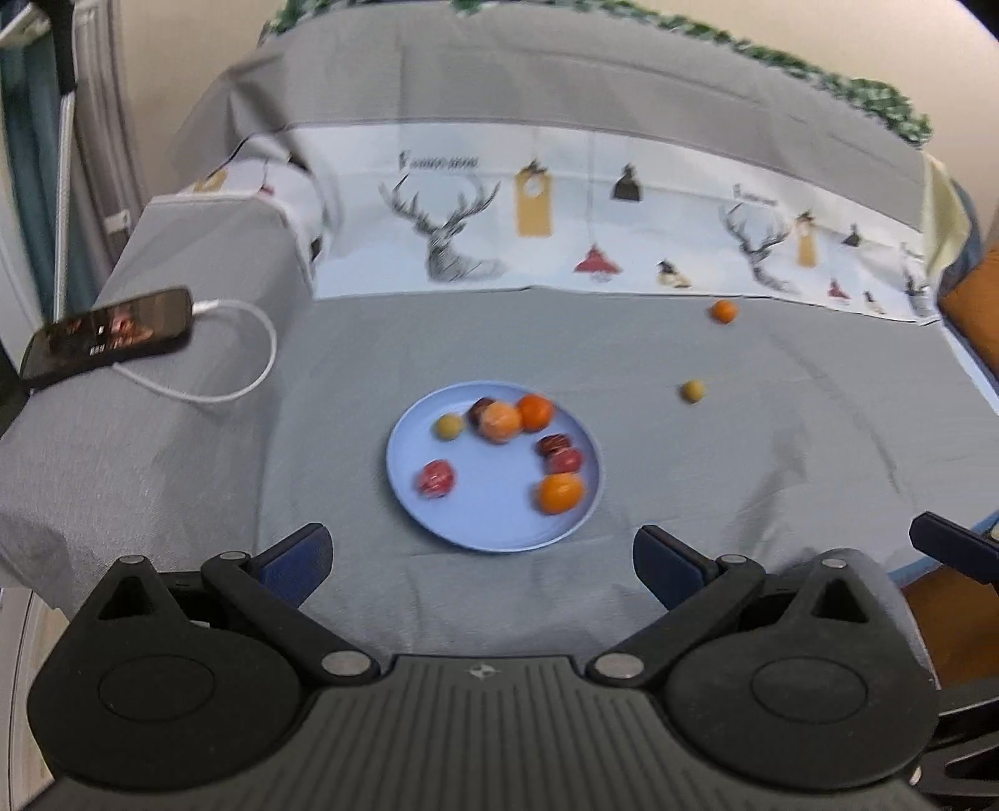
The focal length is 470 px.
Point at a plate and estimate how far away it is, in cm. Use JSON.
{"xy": [399, 461], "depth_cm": 41.9}
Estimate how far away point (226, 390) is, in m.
0.32
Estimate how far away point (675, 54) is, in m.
0.58
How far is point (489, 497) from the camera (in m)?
0.41
